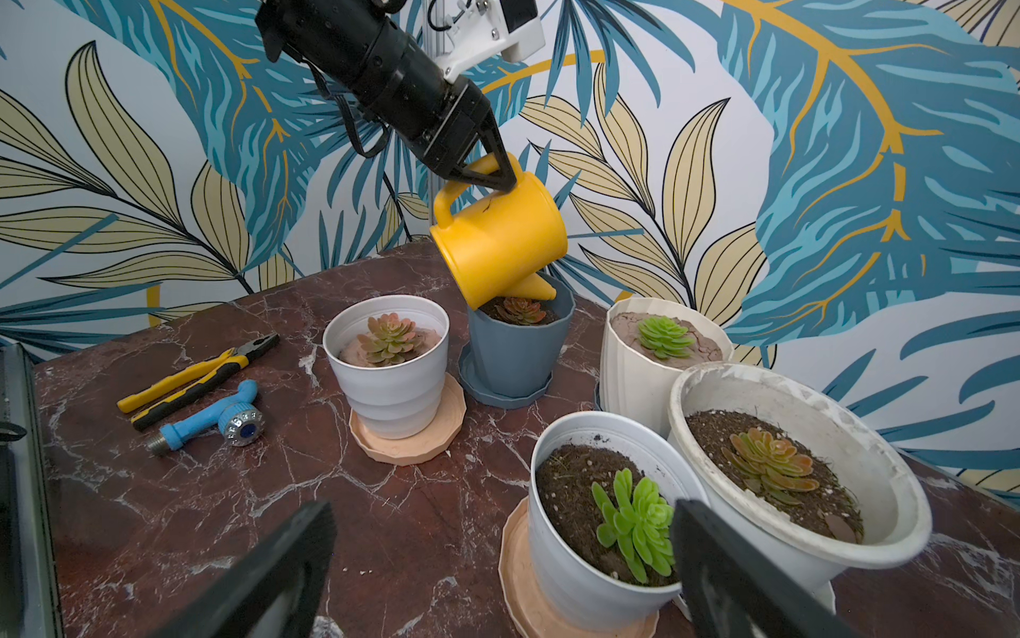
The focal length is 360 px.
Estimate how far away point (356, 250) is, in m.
0.774
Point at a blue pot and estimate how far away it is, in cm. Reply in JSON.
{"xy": [515, 353], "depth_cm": 36.4}
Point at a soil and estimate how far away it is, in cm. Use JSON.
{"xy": [575, 466], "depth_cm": 25.7}
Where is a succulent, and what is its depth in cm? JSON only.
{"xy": [770, 463], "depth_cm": 26.3}
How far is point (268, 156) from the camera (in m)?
0.582
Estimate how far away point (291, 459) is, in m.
0.345
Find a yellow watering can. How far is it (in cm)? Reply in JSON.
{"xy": [504, 237], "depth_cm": 32.4}
